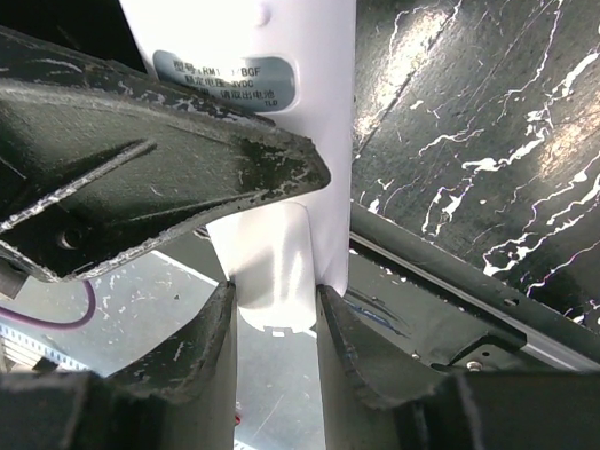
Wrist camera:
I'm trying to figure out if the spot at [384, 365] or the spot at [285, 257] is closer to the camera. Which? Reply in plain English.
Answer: Comparing how far the spot at [384, 365] and the spot at [285, 257] are from the camera, the nearer is the spot at [384, 365].
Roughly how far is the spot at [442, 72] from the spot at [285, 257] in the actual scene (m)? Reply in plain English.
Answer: From the spot at [442, 72] to the spot at [285, 257] it is 0.197 meters.
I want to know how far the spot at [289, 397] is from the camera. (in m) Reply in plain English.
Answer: From the lens, the spot at [289, 397] is about 0.562 meters away.
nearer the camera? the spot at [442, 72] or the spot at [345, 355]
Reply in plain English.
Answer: Of the spot at [442, 72] and the spot at [345, 355], the camera is closer to the spot at [345, 355].
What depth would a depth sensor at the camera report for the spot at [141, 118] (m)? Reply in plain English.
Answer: The image puts the spot at [141, 118] at a depth of 0.085 meters.
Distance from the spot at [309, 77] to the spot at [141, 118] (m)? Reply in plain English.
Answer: The real-world distance between the spot at [141, 118] and the spot at [309, 77] is approximately 0.033 meters.
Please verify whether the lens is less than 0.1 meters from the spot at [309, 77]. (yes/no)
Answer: yes
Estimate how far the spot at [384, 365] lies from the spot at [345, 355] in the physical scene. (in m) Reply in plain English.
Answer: Going straight from the spot at [345, 355] to the spot at [384, 365] covers 0.009 meters.
